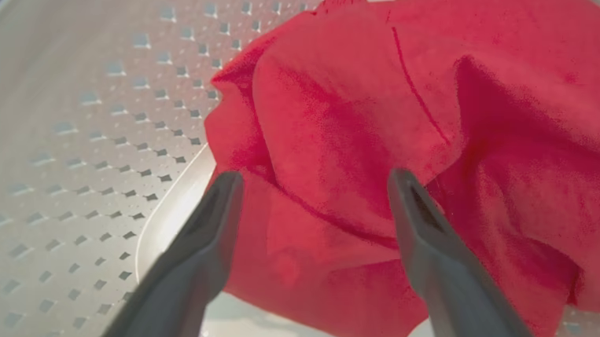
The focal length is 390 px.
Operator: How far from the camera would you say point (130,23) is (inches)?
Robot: About 5.0 in.
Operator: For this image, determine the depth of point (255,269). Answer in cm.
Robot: About 13.5 cm.
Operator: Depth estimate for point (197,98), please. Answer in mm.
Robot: About 185 mm.
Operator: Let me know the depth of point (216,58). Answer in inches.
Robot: About 6.8 in.
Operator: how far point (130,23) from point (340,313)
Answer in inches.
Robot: About 5.0 in.
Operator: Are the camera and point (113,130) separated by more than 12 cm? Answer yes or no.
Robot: Yes.
